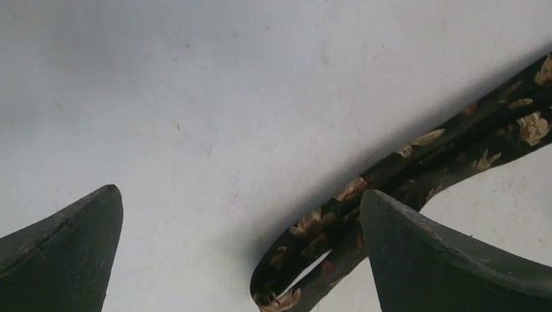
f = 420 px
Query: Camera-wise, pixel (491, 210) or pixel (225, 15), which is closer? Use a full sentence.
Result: Of pixel (491, 210) and pixel (225, 15), the lower depth value goes to pixel (225, 15).
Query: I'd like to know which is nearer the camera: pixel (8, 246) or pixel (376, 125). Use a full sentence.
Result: From the camera's viewpoint, the closer of pixel (8, 246) and pixel (376, 125) is pixel (8, 246).
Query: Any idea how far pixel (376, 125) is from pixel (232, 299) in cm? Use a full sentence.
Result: The Euclidean distance from pixel (376, 125) to pixel (232, 299) measures 13 centimetres.
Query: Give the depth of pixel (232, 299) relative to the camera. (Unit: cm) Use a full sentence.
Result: Looking through the camera, pixel (232, 299) is about 23 centimetres away.
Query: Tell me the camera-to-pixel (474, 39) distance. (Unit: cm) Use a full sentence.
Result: The range from the camera to pixel (474, 39) is 25 centimetres.
